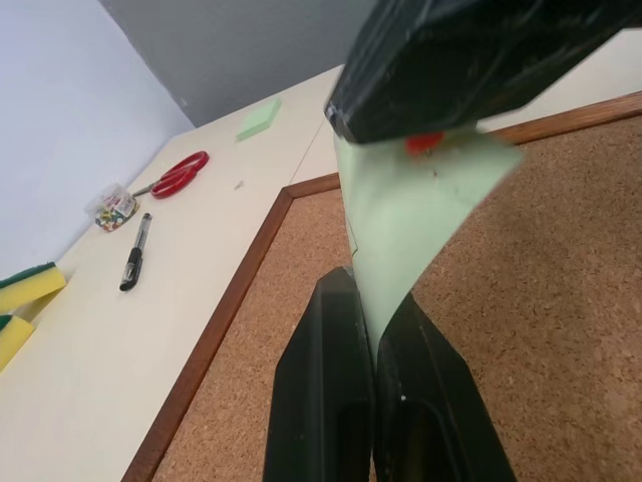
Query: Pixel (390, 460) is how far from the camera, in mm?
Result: 62 mm
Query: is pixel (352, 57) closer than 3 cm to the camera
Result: No
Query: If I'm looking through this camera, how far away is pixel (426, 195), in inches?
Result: 2.6 in
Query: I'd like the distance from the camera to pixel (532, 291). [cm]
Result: 15.1 cm
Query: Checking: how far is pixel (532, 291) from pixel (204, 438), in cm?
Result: 15.5 cm
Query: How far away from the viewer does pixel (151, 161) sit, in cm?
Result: 70.9 cm
